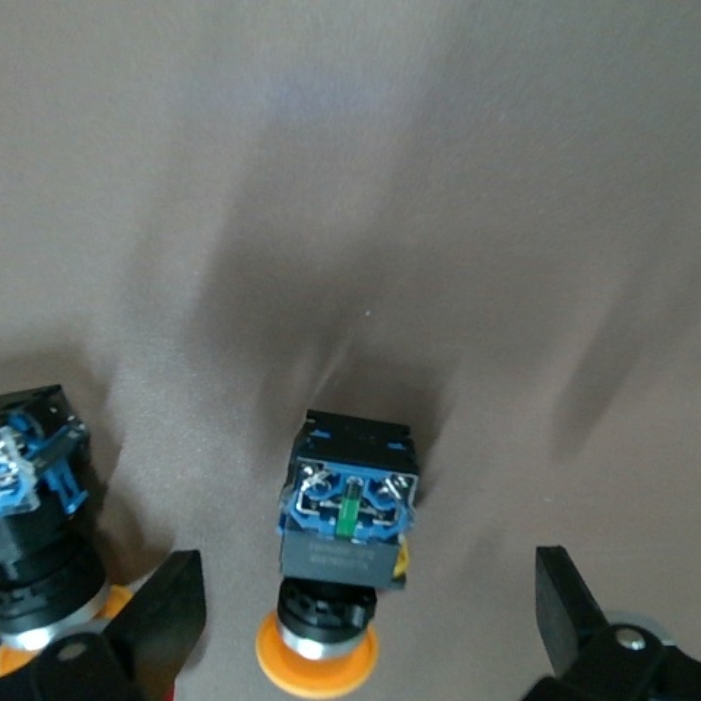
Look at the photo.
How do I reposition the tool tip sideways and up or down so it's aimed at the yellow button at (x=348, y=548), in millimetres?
left by 6 mm, up by 6 mm
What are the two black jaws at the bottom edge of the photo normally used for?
Gripping objects
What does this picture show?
Two electrical push-button switch assemblies with black and blue bodies and orange-yellow ends lie on a plain greyish surface, with black gripper jaws at the bottom edge.
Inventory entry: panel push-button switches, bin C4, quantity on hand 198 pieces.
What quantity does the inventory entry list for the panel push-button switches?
198 pieces
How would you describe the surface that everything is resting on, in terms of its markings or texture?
It is a mostly plain greyish-beige surface with soft, blurry shadows across it.
